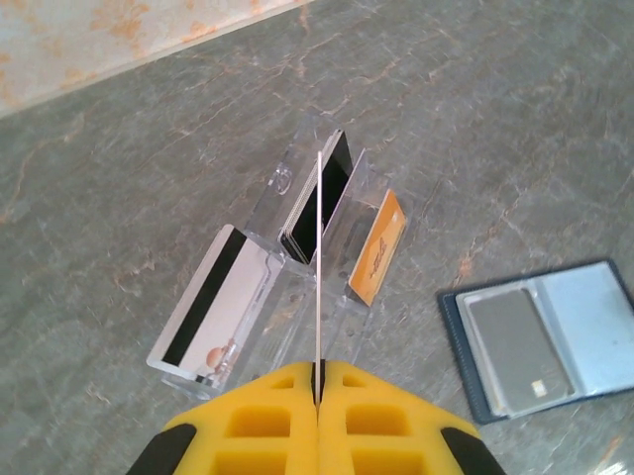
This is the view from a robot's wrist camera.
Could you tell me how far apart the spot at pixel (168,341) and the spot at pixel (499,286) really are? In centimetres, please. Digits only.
26.2
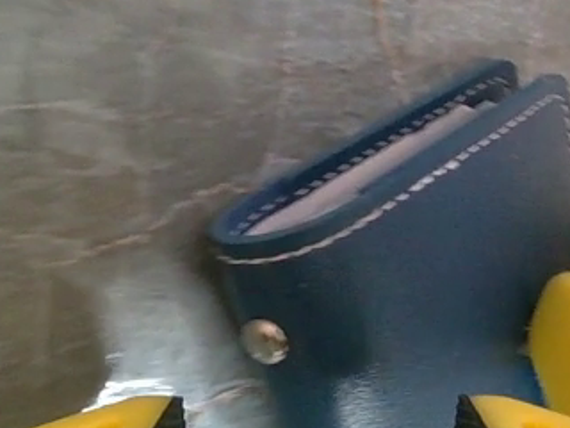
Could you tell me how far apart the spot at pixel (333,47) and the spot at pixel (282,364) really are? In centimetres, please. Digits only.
5.0
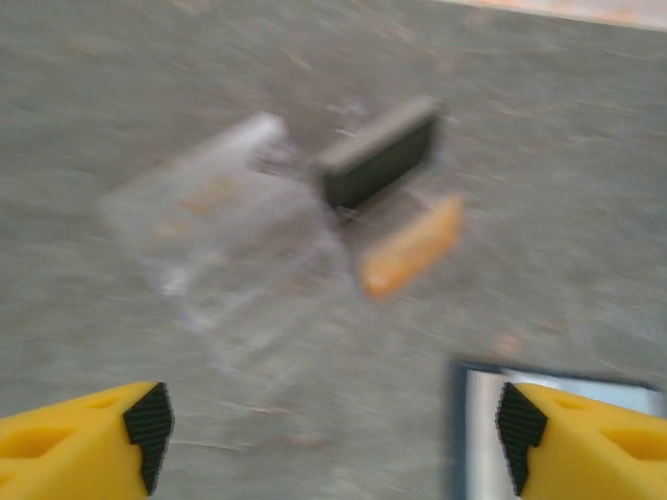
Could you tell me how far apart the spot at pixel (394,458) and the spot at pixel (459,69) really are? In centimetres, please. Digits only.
33.9
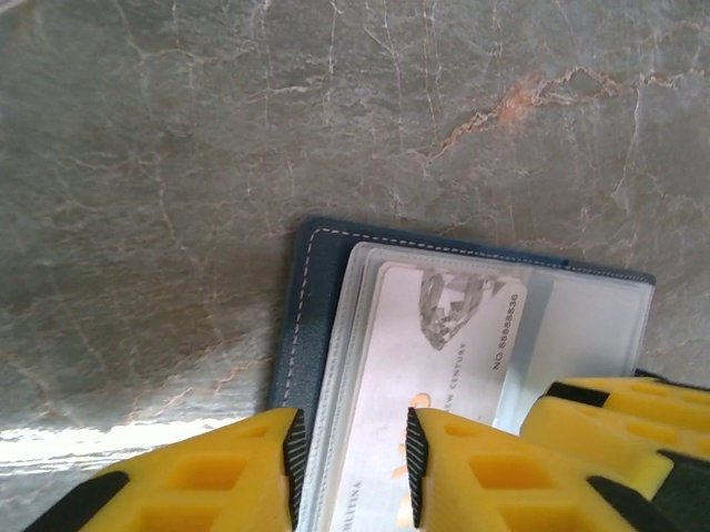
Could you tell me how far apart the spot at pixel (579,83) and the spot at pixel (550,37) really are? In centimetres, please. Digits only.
2.0
